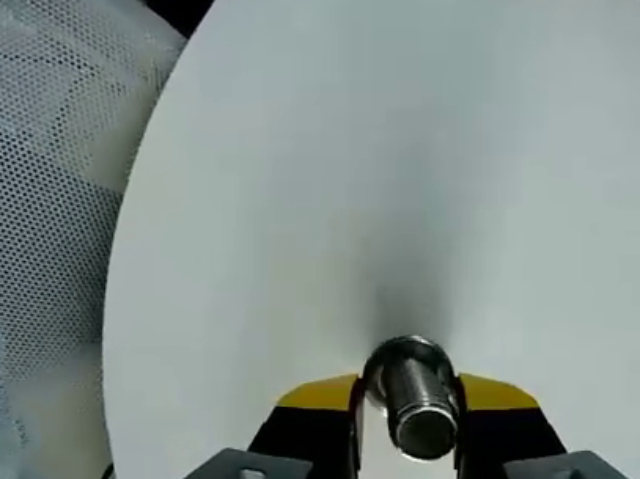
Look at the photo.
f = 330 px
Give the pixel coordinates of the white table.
column 497, row 137
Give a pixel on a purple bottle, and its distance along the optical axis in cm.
This photo doesn't show any purple bottle.
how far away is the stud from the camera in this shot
8.1 centimeters
